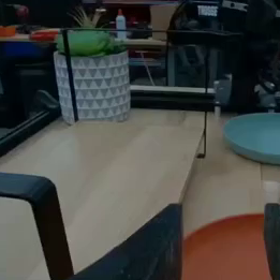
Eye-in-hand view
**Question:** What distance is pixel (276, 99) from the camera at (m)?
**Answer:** 0.716 m or so.

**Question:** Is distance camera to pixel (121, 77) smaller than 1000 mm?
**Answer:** Yes.

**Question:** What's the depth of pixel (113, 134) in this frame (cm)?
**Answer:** The camera is 55.0 cm from pixel (113, 134).

